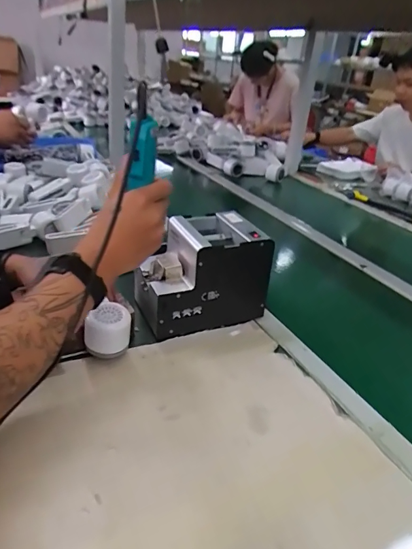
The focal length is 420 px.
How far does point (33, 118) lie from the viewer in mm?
1142

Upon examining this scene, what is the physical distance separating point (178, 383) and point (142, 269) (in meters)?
0.18

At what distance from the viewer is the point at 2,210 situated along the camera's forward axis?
85.8 cm

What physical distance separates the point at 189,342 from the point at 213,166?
1024mm

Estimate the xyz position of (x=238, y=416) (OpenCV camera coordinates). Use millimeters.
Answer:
(38, 167, 495)

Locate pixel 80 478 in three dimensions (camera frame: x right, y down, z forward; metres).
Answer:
(-0.121, 0.197, 0.407)

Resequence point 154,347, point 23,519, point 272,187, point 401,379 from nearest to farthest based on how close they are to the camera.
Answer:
point 23,519 → point 154,347 → point 401,379 → point 272,187

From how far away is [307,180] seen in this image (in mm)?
1431

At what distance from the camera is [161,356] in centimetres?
58.7

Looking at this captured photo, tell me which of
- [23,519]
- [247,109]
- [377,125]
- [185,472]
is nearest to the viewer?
[23,519]

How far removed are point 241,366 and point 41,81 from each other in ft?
5.94

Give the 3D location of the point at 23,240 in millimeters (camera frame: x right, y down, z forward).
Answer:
(-351, -65, 814)

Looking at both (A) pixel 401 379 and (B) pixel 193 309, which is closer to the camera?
(B) pixel 193 309

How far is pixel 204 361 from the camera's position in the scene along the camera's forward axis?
1.891ft

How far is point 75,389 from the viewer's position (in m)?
0.52

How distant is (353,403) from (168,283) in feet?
0.97

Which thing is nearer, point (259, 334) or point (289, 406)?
point (289, 406)

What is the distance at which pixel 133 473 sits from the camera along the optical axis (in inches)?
16.63

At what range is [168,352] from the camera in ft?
1.95

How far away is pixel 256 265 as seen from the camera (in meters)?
0.62

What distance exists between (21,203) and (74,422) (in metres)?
0.62

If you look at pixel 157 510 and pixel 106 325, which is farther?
pixel 106 325

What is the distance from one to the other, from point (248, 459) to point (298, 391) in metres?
0.12
